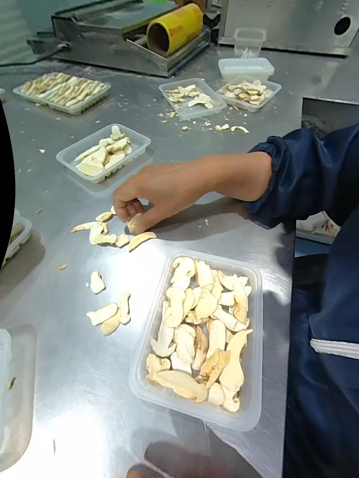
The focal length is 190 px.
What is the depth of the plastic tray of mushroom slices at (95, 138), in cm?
40.8
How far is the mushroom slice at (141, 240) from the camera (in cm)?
30.1
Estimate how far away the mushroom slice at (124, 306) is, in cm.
24.5
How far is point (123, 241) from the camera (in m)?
0.298
